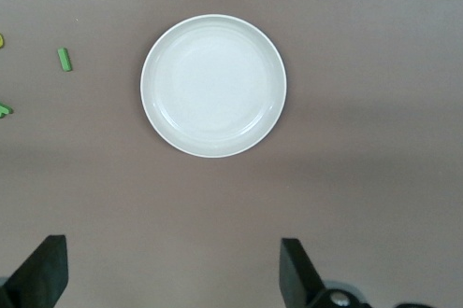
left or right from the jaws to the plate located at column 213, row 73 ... Right
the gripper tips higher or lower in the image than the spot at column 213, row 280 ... Higher
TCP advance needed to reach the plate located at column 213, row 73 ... 35.6 centimeters
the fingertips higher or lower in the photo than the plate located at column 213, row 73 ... Lower
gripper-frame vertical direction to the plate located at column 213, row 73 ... Up
